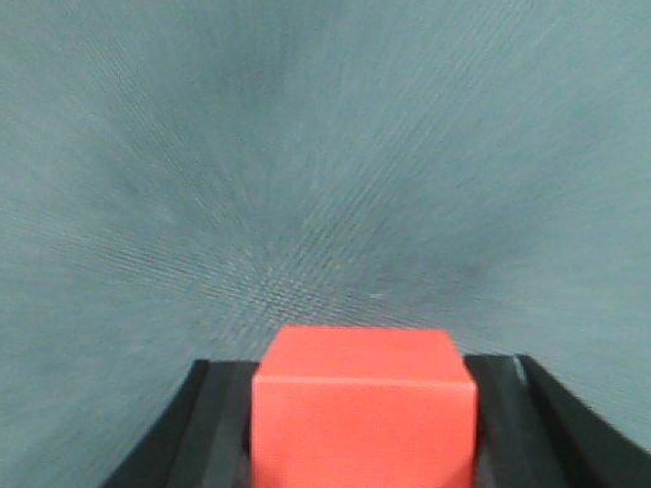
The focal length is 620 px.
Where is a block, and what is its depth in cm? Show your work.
Location: (362, 442)
Opposite edges: (249, 438), (477, 442)
Apparent size = √((477 − 249)² + (442 − 438)²) = 228 px
True size ≈ 3.4 cm
Distance from the camera = focal length × true size ÷ apparent size = 620 × 3.4 ÷ 228 = 9.2 cm
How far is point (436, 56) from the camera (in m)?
0.19
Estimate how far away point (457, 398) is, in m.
0.09
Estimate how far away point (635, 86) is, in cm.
19.9
